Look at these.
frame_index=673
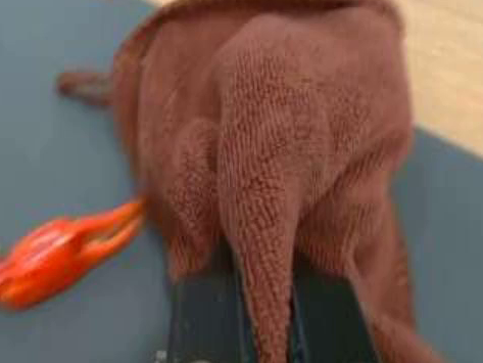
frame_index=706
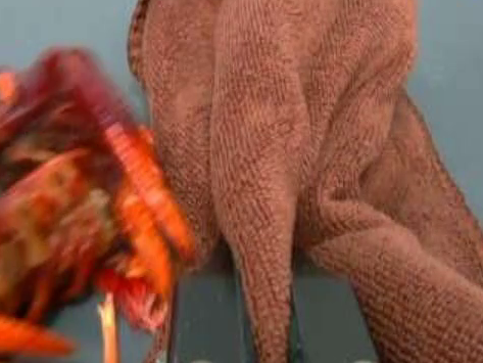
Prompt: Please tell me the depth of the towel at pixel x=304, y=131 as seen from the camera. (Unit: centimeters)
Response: About 13.8 cm

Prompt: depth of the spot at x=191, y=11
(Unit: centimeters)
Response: About 17.4 cm

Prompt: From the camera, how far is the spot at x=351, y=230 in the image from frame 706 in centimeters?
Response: About 13.6 cm

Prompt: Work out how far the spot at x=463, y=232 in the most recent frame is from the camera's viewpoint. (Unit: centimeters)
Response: About 15.7 cm

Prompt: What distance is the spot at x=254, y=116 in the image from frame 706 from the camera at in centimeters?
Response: About 13.6 cm

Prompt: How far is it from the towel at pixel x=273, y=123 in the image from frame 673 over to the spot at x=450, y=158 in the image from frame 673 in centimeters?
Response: About 11.5 cm

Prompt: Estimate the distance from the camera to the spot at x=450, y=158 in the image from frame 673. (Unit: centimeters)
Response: About 21.7 cm

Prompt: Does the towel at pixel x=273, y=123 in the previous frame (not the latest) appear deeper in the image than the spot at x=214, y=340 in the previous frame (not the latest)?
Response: Yes

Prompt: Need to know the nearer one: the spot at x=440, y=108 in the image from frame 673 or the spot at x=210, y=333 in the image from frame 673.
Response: The spot at x=210, y=333 in the image from frame 673

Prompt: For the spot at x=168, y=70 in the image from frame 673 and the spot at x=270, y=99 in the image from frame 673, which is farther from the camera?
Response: The spot at x=168, y=70 in the image from frame 673

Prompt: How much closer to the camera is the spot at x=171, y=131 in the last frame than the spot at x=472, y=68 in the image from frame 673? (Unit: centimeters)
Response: 11.8 cm

